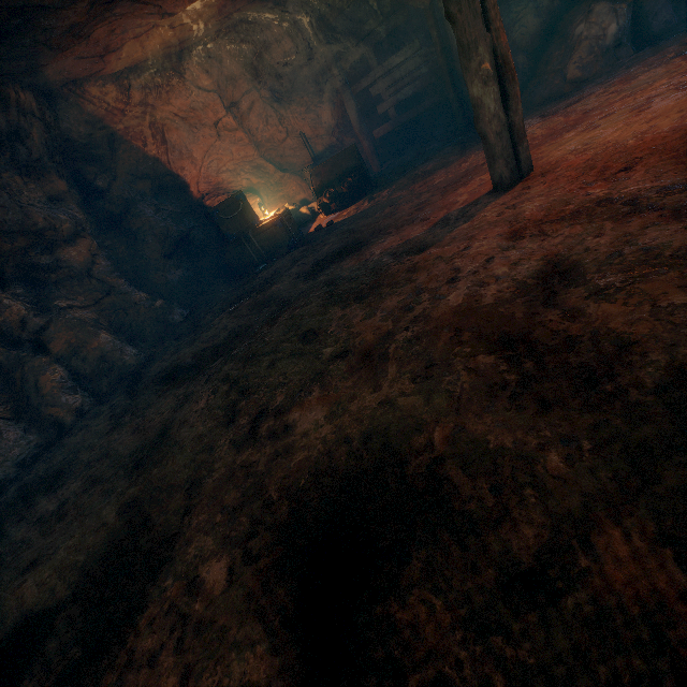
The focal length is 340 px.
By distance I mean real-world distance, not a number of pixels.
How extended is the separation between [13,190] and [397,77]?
950cm

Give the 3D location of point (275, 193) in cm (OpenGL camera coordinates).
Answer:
(-245, 538, -1234)

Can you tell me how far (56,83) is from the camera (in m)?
7.09

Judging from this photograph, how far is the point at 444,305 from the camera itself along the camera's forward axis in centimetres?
297

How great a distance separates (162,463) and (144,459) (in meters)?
0.50

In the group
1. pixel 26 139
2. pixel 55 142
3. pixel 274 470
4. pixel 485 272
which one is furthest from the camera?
pixel 55 142

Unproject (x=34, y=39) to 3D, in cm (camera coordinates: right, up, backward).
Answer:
(-457, 451, -509)

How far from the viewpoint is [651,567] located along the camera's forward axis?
118 cm

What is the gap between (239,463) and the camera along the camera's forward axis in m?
2.69

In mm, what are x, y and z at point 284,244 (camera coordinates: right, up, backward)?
(-1505, 2554, -8836)

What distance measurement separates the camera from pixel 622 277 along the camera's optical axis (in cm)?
222

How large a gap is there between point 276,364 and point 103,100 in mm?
8665

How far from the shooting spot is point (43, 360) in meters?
6.02

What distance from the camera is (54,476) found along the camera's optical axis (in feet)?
14.6

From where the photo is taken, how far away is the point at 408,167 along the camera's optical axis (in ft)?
29.7

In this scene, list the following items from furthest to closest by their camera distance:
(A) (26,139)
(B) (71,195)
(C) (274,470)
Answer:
(B) (71,195) → (A) (26,139) → (C) (274,470)

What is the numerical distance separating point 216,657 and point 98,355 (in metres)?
6.32

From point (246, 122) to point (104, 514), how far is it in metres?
12.2

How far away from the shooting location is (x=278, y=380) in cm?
333

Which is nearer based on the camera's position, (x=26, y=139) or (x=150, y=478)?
(x=150, y=478)

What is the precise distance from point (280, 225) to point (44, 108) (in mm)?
5052

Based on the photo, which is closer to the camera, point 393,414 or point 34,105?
point 393,414

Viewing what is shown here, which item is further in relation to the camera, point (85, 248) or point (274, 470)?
point (85, 248)
